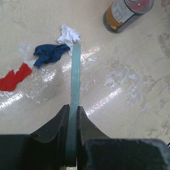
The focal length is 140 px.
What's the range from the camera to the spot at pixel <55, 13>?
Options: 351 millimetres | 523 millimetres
351 millimetres
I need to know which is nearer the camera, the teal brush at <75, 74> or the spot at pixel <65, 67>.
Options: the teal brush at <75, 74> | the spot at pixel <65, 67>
the teal brush at <75, 74>
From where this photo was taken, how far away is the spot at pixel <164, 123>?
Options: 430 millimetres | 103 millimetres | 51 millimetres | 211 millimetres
430 millimetres
